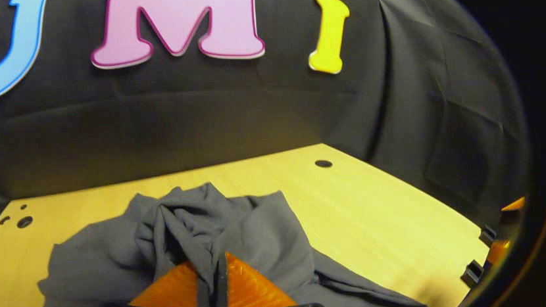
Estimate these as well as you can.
### Note to self: check how much farther pixel x=304, y=39 is from the camera than pixel x=60, y=41.
The gap is 31.2 centimetres.

### distance camera pixel x=201, y=108
Estimated at 44.1 centimetres.

### Is it more than 70 centimetres from the camera to pixel x=129, y=221? (yes/no)
No.

